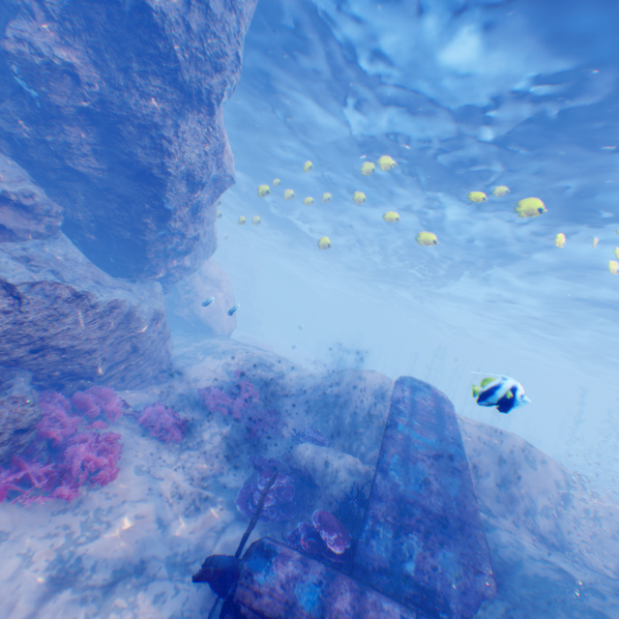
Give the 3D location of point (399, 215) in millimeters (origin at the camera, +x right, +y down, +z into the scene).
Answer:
(5643, -5884, 19312)

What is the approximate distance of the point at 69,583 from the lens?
468 cm

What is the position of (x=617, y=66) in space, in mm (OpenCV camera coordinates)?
(7356, -5809, 7391)

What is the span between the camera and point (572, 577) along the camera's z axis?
578cm

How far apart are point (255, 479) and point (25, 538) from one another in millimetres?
5104

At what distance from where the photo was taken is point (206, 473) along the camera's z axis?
8.55 m

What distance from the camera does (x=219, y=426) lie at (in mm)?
10703

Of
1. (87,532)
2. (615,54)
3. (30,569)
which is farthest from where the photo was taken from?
(615,54)

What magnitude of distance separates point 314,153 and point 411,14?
27.7 feet

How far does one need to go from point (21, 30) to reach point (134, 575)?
36.0ft

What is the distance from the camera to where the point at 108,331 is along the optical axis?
8008 millimetres

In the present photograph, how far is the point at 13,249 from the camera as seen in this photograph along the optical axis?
7.07 m

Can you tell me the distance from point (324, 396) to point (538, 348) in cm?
4442

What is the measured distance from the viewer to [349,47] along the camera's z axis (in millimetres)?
9539

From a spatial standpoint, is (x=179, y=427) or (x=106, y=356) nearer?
(x=106, y=356)

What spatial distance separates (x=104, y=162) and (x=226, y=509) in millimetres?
9707

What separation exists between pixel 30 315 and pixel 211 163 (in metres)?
6.26

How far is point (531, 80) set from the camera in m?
8.46

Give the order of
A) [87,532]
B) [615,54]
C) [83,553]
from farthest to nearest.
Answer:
[615,54]
[87,532]
[83,553]

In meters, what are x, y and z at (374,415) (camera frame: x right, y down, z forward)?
(2.39, 3.87, 11.32)

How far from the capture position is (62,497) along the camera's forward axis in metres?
5.83

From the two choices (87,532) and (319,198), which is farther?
(319,198)

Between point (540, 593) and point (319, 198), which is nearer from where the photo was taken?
point (540, 593)
